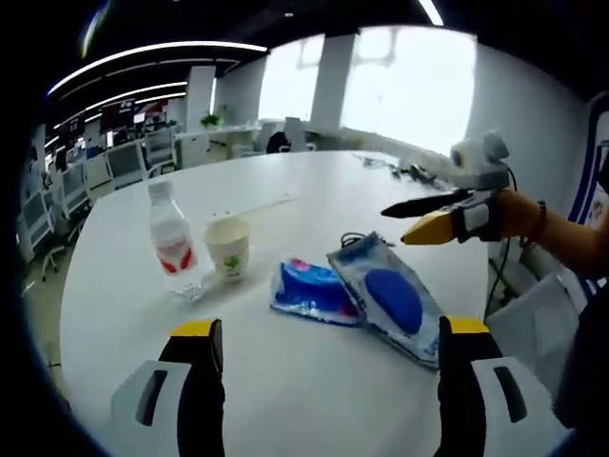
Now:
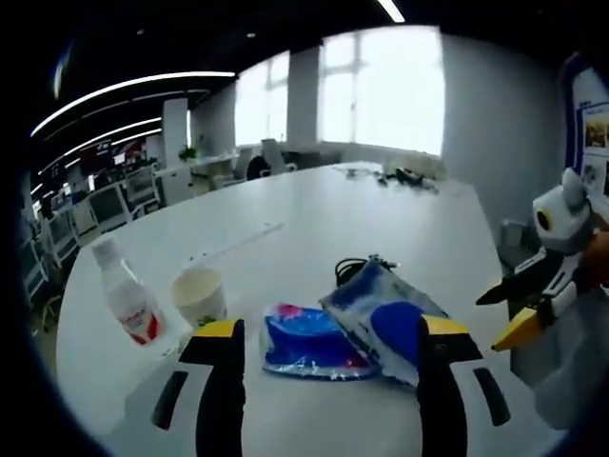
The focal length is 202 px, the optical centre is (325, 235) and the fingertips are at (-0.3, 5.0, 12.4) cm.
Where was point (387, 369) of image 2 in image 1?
[371, 317]
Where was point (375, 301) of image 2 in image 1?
[370, 264]
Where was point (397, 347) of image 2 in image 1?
[382, 303]
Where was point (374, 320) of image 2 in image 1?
[367, 278]
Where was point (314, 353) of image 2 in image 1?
[315, 298]
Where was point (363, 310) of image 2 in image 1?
[360, 269]
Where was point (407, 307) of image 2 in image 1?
[396, 276]
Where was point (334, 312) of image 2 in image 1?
[336, 265]
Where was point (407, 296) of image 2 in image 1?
[397, 268]
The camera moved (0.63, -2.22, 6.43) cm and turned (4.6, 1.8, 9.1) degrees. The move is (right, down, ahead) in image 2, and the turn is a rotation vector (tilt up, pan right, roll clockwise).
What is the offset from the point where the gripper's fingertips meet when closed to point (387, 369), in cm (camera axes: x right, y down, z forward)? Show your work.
Match in image 1: (371, 317)
Lens distortion: too large to triangulate
Estimated depth ≈ 16.2 cm
Right of the camera ≈ 6.2 cm
Down from the camera ≈ 13.4 cm
Offset = (right, down, depth) - fingertips = (6.2, 13.4, 16.2) - (-0.3, 5.0, 12.4) = (6.5, 8.4, 3.8) cm
If I closed now, would that point be between the fingertips? no
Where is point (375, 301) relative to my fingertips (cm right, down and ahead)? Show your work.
Match in image 1: (370, 264)
Lens distortion: too large to triangulate
Estimated depth ≈ 22.9 cm
Right of the camera ≈ 6.0 cm
Down from the camera ≈ 8.0 cm
Offset = (right, down, depth) - fingertips = (6.0, 8.0, 22.9) - (-0.3, 5.0, 12.4) = (6.3, 3.0, 10.5) cm
If I closed now, would that point be between the fingertips? no
